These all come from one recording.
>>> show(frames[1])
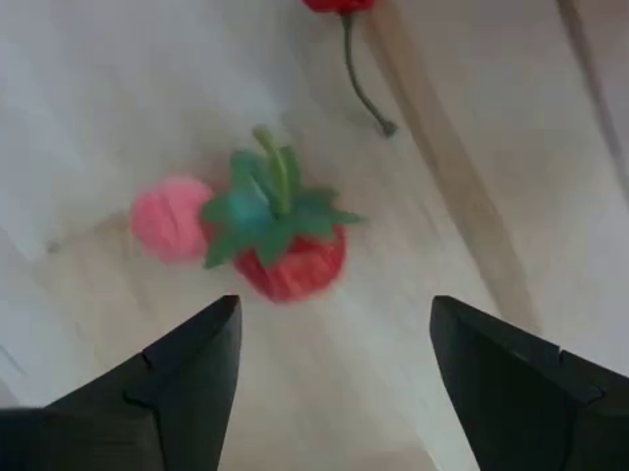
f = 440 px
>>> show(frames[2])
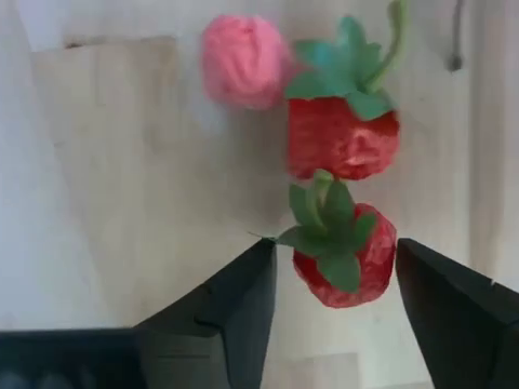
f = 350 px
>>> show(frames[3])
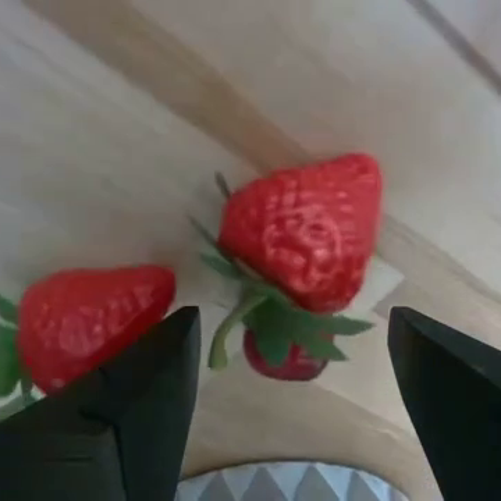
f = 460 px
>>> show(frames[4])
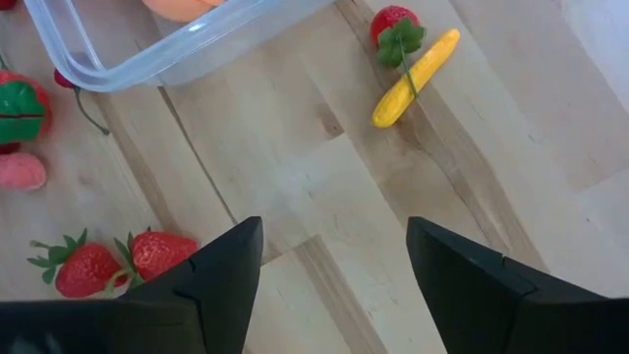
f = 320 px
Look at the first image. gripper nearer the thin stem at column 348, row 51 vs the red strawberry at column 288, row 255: the red strawberry
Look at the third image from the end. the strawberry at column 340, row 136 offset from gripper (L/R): left: 4 millimetres
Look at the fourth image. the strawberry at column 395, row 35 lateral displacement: right: 32 millimetres
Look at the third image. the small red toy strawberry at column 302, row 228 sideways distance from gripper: left: 4 millimetres
